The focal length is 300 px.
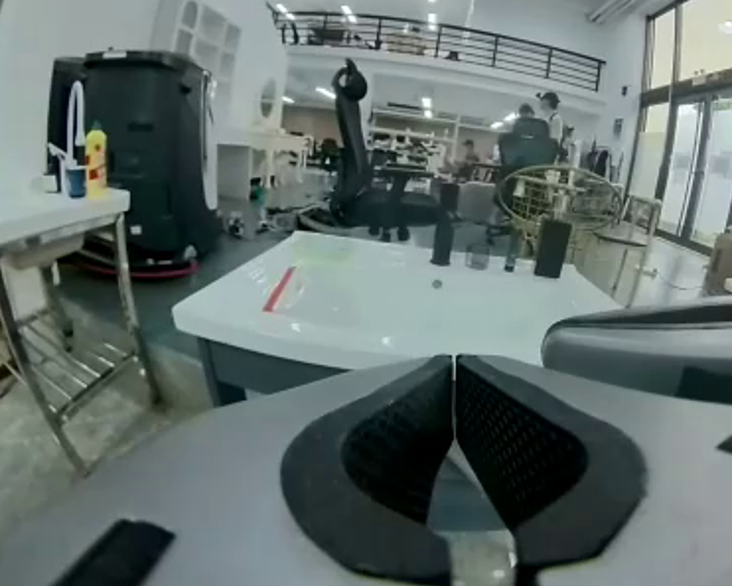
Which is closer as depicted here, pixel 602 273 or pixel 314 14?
pixel 602 273

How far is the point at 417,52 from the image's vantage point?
4.888 m

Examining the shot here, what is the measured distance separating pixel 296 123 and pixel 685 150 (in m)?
7.976

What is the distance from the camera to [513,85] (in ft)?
14.536

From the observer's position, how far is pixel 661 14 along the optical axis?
80.19 inches

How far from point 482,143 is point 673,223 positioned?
13.771 ft

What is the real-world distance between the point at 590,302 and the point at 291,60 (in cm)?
711.7

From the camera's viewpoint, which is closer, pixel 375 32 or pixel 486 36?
pixel 486 36

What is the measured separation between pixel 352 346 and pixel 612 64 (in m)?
7.313

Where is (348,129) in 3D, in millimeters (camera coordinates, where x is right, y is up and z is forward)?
(-111, 726, 1237)

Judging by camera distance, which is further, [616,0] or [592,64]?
[592,64]

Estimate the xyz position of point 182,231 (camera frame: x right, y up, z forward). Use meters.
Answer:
(-0.910, 0.252, 1.423)

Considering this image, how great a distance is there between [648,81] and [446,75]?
408.7cm

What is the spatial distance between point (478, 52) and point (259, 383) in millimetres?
6825

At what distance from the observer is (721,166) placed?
75.53 inches

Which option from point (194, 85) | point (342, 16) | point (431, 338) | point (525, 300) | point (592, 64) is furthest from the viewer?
point (342, 16)

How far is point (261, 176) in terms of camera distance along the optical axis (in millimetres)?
3849

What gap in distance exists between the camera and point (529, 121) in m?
1.839

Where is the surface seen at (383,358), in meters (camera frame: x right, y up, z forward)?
(0.019, -0.074, 0.352)

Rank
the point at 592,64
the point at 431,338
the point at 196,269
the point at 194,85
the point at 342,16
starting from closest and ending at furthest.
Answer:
the point at 431,338, the point at 194,85, the point at 196,269, the point at 592,64, the point at 342,16

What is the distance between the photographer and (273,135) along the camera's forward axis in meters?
3.636

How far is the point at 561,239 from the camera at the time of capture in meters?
0.531

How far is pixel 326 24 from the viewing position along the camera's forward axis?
5.045 m
